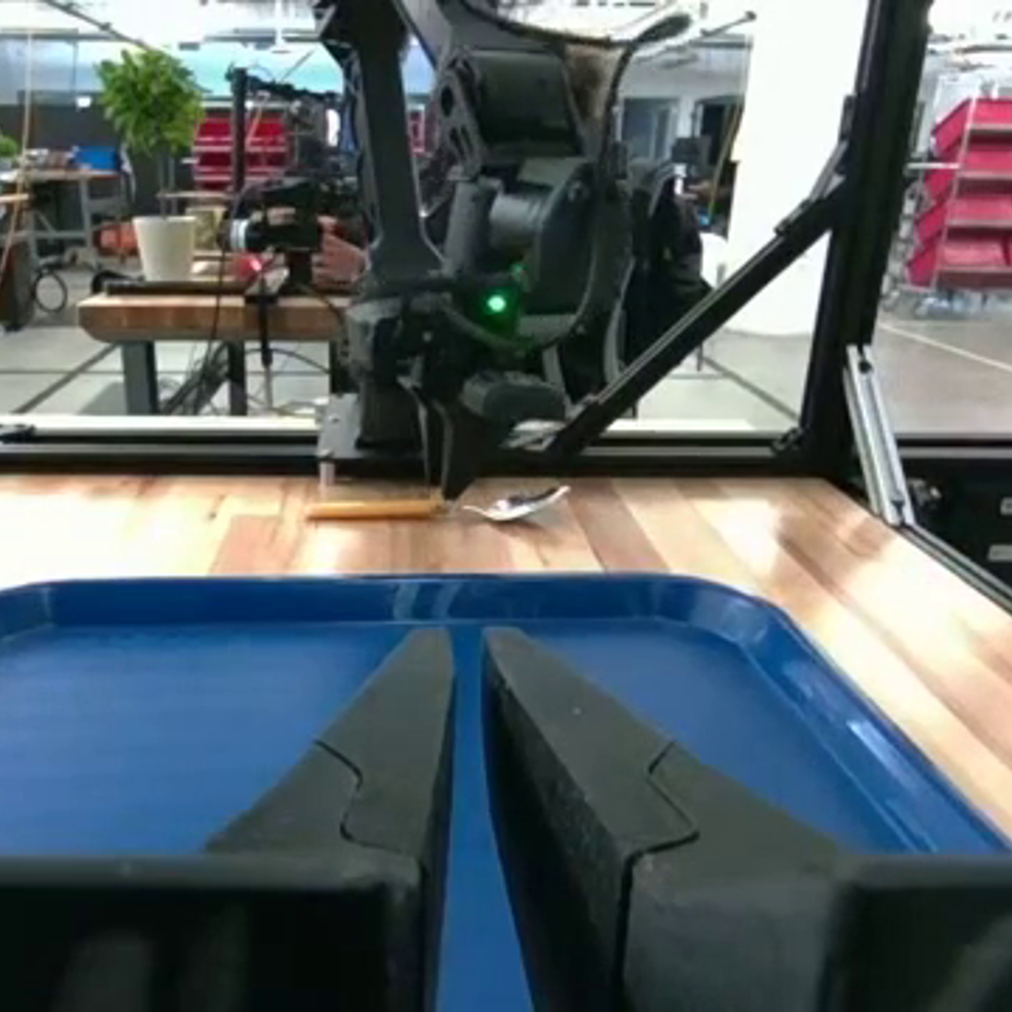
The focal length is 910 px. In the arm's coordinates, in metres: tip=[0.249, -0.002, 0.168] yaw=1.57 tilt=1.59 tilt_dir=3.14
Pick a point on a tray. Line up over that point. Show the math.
Tray: at (88, 715)
Going straight down, the gripper lands: below the picture
Gap right in the picture ≈ -0.154 m
Gap up in the picture ≈ 0.277 m
Picture right, in the arm's axes = (cos(yaw), sin(yaw)) = (cos(1.57), sin(1.57)) = (0.001, 1.000)
Picture up, in the arm's axes = (-sin(yaw), cos(yaw)) = (-1.000, 0.001)
Move = gap right × picture right + gap up × picture up = -0.154 × (0.001, 1.000) + 0.277 × (-1.000, 0.001) = (-0.277, -0.154) m
New position = tip + move = (0.249, -0.002) + (-0.277, -0.154) = (-0.028, -0.156) m
Distance to move = √((-0.277)² + (-0.154)²) = 0.317 m
Lined up before moving (within 0.02 m)? 0.317 ≥ 0.02, so no
